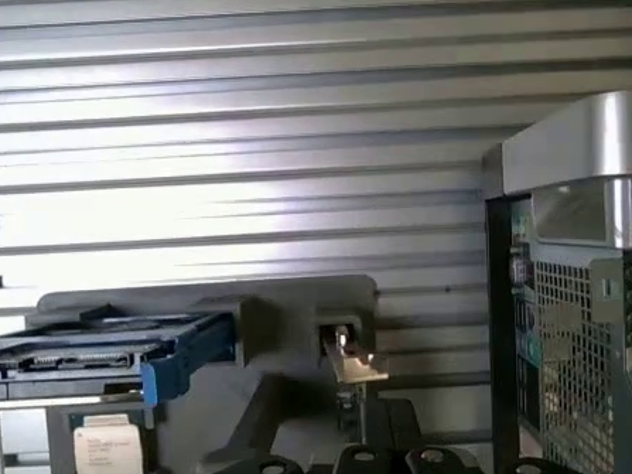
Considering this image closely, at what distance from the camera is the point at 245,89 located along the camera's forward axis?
0.365m

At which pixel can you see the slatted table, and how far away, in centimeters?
(245, 129), 36.6 centimeters

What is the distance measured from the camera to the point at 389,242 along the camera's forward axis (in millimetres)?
363

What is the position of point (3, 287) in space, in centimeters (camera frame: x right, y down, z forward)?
(-20.7, 3.4, 37.6)

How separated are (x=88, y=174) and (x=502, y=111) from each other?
10.72 inches

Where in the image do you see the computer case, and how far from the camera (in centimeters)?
(598, 270), 20.4 centimeters

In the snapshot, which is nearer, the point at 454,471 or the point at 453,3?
the point at 454,471

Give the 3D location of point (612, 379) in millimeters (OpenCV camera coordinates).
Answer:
(118, 57, 212)

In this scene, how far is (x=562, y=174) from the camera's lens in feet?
0.721

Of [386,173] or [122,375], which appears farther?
[386,173]

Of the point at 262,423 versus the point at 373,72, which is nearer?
the point at 262,423

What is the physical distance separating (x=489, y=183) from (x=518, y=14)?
11.5 centimetres

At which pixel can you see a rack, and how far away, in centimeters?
[293,300], 35.9 centimeters

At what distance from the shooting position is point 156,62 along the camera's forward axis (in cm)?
36.8

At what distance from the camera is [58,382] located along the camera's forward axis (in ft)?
0.692

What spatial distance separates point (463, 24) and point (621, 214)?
20.6 cm

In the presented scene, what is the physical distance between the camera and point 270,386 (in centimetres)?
34.0

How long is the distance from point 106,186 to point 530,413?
0.301m

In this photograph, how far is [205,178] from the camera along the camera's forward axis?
36.8cm

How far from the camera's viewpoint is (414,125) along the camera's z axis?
1.182 feet
